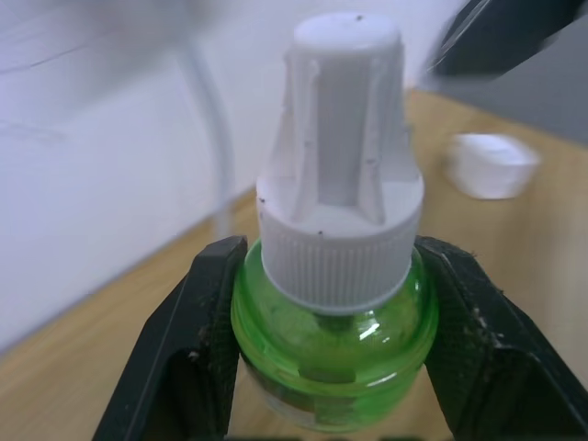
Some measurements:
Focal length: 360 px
point (375, 323) depth value (cm): 6.4
point (277, 311) depth value (cm): 6.5
point (35, 96) depth value (cm): 15.7
point (270, 311) depth value (cm): 6.6
point (270, 321) depth value (cm): 6.6
point (67, 313) depth value (cm): 21.5
